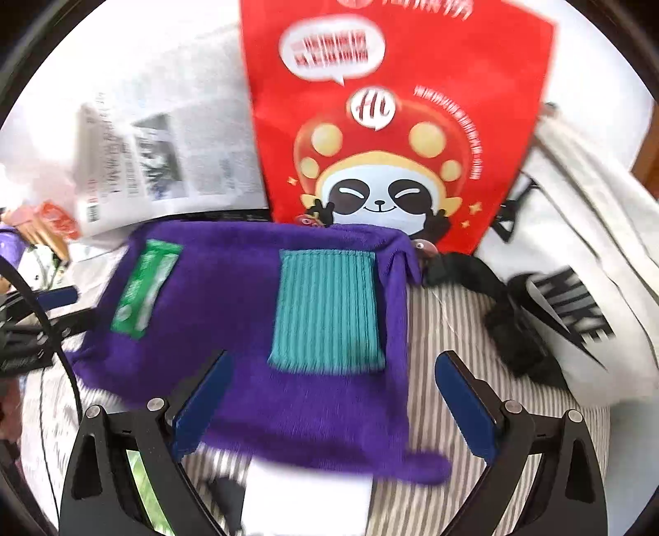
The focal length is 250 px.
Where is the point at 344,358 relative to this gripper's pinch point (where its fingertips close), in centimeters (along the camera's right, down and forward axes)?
(0.6, 2.4, 6.2)

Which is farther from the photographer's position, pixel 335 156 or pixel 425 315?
pixel 425 315

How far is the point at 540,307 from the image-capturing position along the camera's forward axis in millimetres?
178

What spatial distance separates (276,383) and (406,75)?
25.6 cm

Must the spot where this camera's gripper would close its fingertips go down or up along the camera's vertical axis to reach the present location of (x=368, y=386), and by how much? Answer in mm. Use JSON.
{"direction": "down", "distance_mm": 48}

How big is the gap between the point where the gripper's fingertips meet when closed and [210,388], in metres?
0.068

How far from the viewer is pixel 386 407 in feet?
0.526

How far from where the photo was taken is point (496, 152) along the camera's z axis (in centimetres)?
15.2

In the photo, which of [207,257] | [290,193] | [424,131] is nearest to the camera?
[424,131]

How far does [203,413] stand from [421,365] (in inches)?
7.23

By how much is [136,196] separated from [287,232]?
20.6 cm

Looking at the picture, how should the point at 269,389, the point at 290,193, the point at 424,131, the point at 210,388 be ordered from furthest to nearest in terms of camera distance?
the point at 290,193, the point at 269,389, the point at 424,131, the point at 210,388

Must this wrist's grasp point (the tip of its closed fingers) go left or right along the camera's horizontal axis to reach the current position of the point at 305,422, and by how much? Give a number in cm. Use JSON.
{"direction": "left", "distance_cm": 2.4}

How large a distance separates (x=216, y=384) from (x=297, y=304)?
13.4 cm

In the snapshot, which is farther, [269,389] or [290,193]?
[290,193]

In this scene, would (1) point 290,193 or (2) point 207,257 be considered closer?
(1) point 290,193

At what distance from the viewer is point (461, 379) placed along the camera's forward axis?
8.5 centimetres

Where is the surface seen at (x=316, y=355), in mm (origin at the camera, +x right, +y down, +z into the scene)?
(-14, 59, 193)

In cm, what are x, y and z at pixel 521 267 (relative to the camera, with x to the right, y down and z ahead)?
(17.3, -1.1, 18.9)

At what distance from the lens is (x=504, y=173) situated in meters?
0.164

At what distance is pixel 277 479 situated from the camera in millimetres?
149

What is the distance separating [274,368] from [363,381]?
7.4 centimetres

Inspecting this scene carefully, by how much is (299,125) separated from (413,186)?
0.355 feet

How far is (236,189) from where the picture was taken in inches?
9.27

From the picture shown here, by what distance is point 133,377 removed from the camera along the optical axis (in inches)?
7.23

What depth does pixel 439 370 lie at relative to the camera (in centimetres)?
10.5

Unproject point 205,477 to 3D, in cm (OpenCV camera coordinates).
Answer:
(-10.9, 16.7, 14.4)
